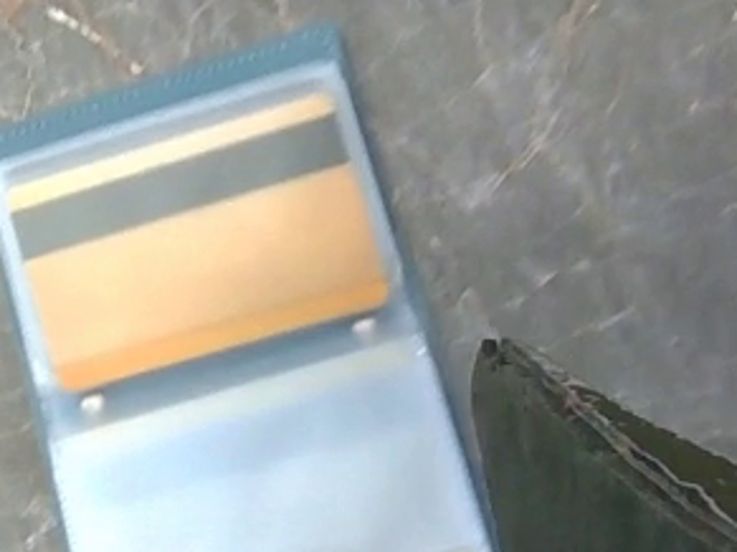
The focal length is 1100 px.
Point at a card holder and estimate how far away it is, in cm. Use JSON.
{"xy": [267, 489], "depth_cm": 25.9}
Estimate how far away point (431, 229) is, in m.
0.280
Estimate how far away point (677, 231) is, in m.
0.270
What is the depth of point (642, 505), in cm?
9.1
